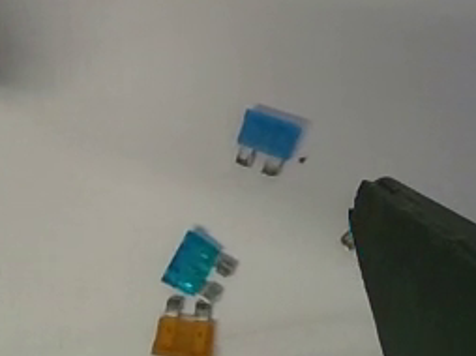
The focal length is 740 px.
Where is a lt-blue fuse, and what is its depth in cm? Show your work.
Pixel: (201, 255)
Endpoints: (186, 293), (215, 243)
Span in the image = sqrt((215 - 186)**2 + (293 - 243)**2) = 58 px
Real span ~ 1.9 cm
Depth = focal length * real span / span in the image = 740 * 1.9 / 58 = 24.2 cm
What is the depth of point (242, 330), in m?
0.229
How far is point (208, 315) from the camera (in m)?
0.234
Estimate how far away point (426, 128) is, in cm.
22.5
